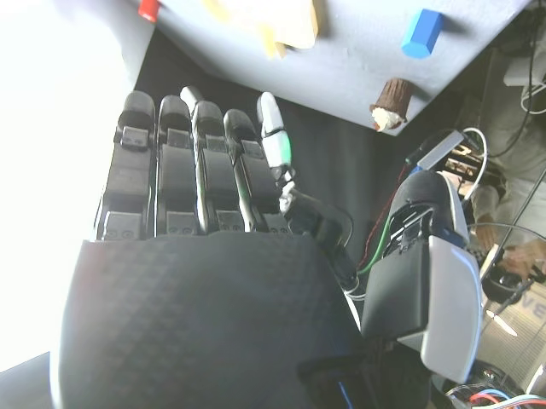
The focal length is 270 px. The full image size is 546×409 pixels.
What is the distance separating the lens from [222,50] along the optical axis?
57.8cm

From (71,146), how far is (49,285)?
0.941 ft

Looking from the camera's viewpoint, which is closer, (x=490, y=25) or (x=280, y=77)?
(x=490, y=25)

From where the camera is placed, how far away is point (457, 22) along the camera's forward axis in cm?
26.8

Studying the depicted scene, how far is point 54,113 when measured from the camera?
0.442 meters

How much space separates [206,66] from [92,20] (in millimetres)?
321

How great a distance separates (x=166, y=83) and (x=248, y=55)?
0.254m

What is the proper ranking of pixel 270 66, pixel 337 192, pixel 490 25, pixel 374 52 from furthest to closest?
pixel 337 192 → pixel 270 66 → pixel 374 52 → pixel 490 25

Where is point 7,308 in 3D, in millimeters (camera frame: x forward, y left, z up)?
(475, 500, -165)

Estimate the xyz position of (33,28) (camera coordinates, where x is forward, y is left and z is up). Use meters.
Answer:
(0.379, 0.365, 0.290)

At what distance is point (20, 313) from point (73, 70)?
1.532ft

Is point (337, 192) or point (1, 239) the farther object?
point (337, 192)

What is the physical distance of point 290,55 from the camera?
49.1 centimetres

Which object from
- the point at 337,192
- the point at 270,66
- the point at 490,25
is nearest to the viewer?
the point at 490,25

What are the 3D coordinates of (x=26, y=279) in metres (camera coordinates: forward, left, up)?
(0.489, 0.472, -0.115)

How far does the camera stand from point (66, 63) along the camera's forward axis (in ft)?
1.409

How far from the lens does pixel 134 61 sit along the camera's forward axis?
1.698ft

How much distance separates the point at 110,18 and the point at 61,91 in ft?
0.517

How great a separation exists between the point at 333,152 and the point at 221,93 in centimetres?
39.2

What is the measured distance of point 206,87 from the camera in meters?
0.785

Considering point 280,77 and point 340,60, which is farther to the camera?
point 280,77

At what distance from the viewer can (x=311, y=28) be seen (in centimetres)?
35.0

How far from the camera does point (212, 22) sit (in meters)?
0.461
